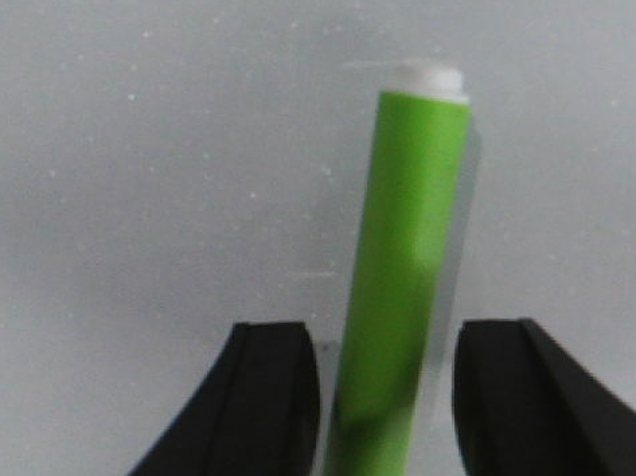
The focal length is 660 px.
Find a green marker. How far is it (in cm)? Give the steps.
Position in the image: (421, 124)
Opposite edges: (351, 293), (430, 307)
Size in pixels = √((430 - 351)² + (307 - 293)²) = 80 px
Actual size ≈ 1.3 cm
Distance = focal length × actual size / size in pixels = 660 × 1.3 / 80 = 10.7 cm
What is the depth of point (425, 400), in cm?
12.8
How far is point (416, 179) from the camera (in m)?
0.101
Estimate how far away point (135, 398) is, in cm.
13.3
